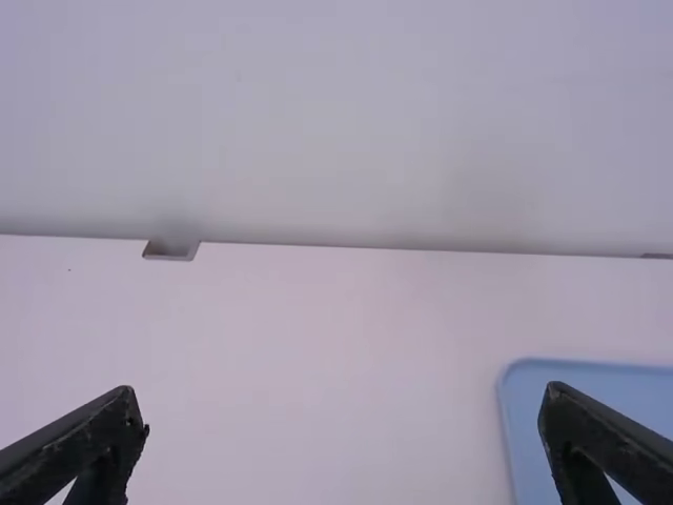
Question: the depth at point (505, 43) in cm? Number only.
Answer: 34.1

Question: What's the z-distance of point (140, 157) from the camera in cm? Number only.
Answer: 45.4

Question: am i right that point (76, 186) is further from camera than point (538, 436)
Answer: Yes.

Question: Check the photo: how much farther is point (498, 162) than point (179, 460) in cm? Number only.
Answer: 8.9

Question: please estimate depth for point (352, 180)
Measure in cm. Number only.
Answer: 45.4

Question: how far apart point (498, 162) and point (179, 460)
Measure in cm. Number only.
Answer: 40.7

